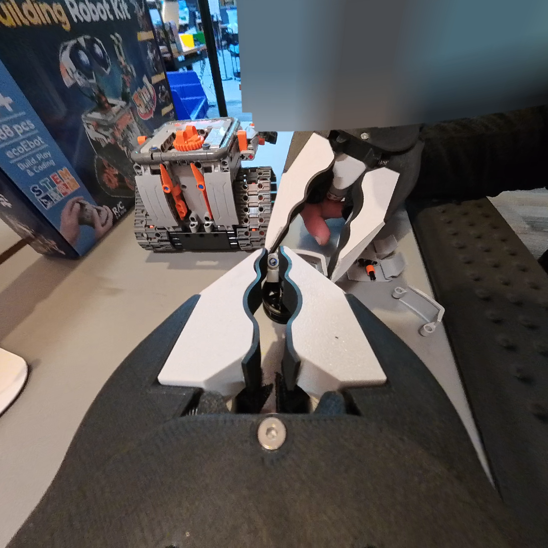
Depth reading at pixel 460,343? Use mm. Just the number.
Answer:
180
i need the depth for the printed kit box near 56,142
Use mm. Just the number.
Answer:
240
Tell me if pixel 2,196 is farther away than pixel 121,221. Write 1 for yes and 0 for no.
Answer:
0
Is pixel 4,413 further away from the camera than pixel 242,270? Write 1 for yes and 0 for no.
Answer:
1
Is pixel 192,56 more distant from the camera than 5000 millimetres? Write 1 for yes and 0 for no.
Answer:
0
